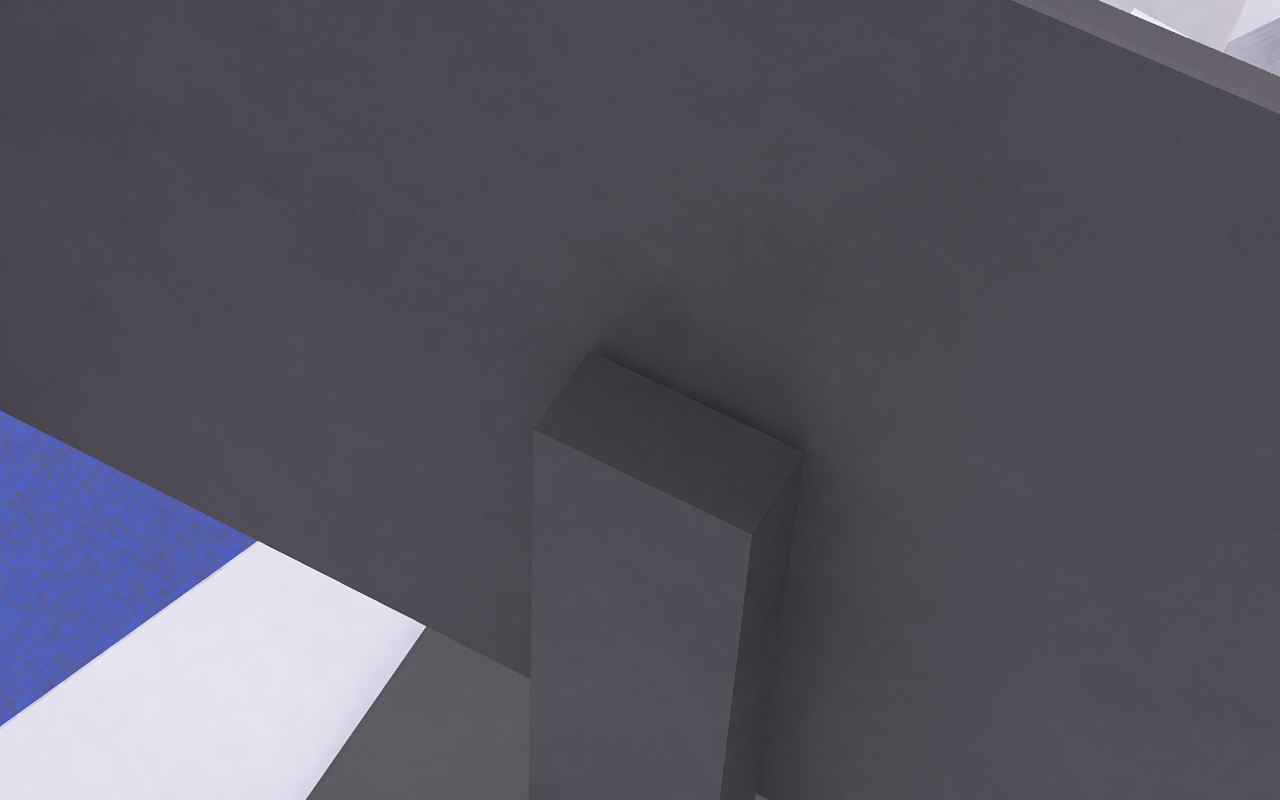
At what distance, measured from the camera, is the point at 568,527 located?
715 mm

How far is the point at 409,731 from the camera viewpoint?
3.121 feet

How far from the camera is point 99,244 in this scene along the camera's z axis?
30.92 inches

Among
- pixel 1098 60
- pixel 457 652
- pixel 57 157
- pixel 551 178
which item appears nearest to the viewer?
pixel 1098 60

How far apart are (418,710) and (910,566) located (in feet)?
0.945

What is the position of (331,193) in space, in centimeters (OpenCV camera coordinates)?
(-7.1, -4.7, 71.2)

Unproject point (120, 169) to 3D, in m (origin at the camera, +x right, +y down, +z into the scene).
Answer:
(-0.126, -0.056, 0.752)

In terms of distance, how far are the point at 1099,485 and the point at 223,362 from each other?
0.839 ft

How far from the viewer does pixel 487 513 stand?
2.582 feet

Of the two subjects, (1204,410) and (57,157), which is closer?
(1204,410)

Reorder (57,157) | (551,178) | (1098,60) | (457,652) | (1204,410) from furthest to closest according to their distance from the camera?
(457,652) → (57,157) → (551,178) → (1204,410) → (1098,60)

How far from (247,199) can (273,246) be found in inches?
0.61

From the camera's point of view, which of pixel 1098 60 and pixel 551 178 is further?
pixel 551 178

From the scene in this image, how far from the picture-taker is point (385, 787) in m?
0.940

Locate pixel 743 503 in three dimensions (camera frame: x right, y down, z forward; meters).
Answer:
(0.023, 0.023, 0.681)

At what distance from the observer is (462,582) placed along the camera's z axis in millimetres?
822

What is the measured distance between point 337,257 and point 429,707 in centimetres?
25.9

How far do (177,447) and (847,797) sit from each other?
20.6 centimetres

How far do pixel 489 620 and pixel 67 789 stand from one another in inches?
7.39

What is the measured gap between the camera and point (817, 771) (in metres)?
0.800

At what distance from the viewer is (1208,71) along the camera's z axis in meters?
0.541

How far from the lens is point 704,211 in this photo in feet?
2.113

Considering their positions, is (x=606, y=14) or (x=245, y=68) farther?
(x=245, y=68)
